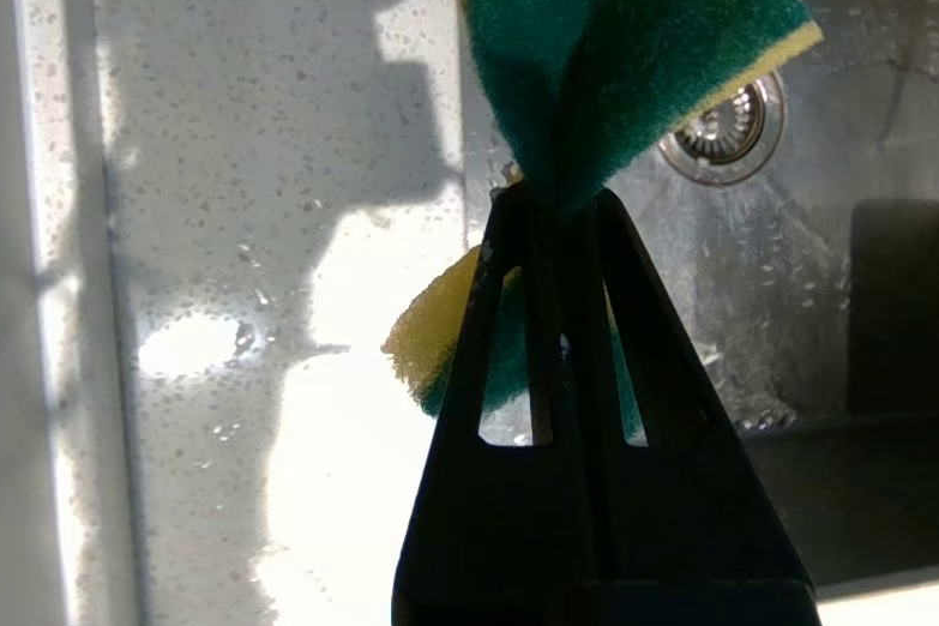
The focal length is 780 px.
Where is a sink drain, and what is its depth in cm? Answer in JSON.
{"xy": [717, 148], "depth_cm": 59.9}
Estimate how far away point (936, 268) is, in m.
0.641
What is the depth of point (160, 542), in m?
0.336
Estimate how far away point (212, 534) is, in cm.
34.1
